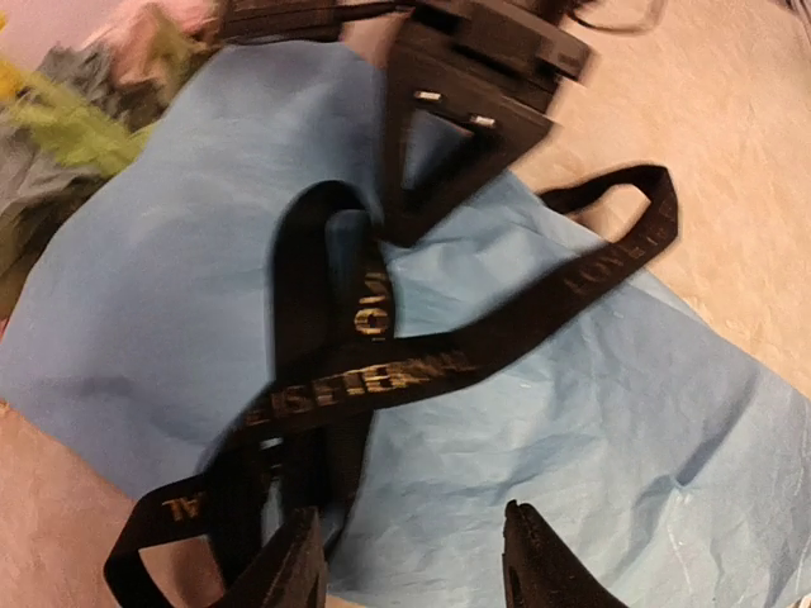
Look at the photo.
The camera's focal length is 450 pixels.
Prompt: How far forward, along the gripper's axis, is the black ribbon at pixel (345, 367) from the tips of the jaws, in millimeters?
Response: 65 millimeters

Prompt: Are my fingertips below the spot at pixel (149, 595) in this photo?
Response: no

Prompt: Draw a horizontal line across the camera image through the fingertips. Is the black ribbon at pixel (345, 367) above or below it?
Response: above

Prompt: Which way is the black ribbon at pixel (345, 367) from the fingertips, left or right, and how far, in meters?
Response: 0.022 meters left

